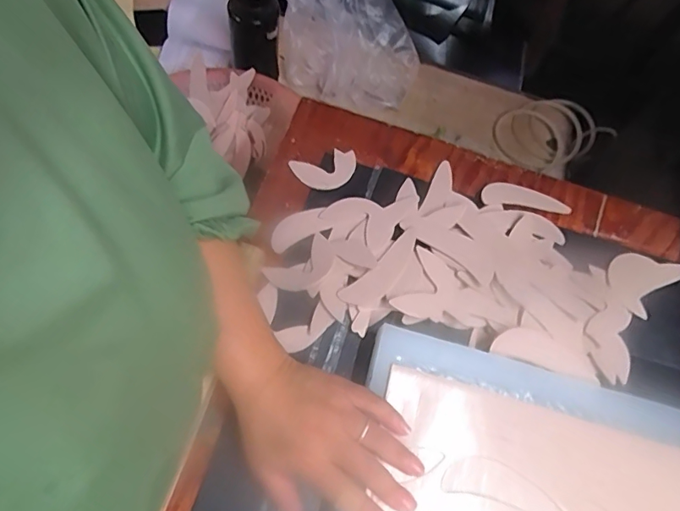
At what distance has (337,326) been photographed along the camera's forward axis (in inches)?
17.69

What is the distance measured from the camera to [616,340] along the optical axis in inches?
18.92

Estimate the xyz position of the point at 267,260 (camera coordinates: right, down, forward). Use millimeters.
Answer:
(-69, 4, 470)

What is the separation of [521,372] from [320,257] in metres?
0.21

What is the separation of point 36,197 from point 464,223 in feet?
1.26

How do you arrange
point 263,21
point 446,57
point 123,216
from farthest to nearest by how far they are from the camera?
1. point 446,57
2. point 263,21
3. point 123,216

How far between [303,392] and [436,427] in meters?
0.11

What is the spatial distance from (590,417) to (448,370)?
0.421ft

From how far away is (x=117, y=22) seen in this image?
1.018ft

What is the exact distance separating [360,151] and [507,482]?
0.35m

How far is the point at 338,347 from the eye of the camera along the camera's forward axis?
448 millimetres

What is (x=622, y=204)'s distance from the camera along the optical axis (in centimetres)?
55.6

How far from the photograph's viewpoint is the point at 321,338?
449 millimetres

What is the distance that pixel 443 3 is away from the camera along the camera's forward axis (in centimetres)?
119.2

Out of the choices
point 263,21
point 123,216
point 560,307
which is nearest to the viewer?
point 123,216

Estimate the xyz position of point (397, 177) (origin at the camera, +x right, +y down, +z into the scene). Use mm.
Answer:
(62, -84, 524)

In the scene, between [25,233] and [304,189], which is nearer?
[25,233]

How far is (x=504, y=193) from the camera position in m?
0.53

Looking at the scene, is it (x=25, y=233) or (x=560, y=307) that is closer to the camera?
(x=25, y=233)

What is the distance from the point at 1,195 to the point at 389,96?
78.6 cm

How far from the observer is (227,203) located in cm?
39.8

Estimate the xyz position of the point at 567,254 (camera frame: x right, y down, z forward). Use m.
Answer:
(0.239, -0.001, 0.514)

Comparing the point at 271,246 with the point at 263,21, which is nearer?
the point at 271,246
